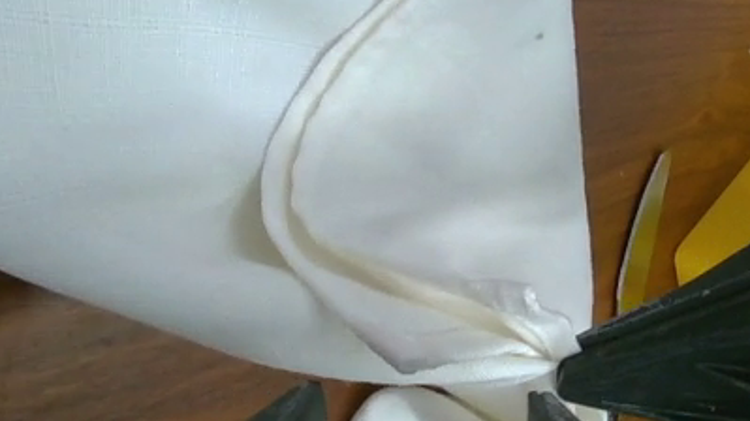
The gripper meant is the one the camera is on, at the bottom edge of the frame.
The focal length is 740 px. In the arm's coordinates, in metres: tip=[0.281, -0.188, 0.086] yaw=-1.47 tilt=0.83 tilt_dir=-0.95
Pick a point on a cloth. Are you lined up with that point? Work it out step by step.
Cloth: at (228, 81)
Where the gripper would land if lowered straight down: (242, 281)
Offset right in the picture ≈ 0.004 m
Offset up in the picture ≈ 0.052 m
Picture right, in the arm's axes = (cos(yaw), sin(yaw)) = (cos(-1.47), sin(-1.47)) = (0.101, -0.995)
Picture up, in the arm's axes = (-sin(yaw), cos(yaw)) = (0.995, 0.101)
Move = offset right × picture right + offset up × picture up = 0.004 × (0.101, -0.995) + 0.052 × (0.995, 0.101) = (0.052, 0.001) m
New position = tip + move = (0.281, -0.188) + (0.052, 0.001) = (0.333, -0.187) m
Length of the move = √(0.052² + 0.001²) = 0.052 m
Lined up (within 0.02 m)? 0.052 ≥ 0.02, so no
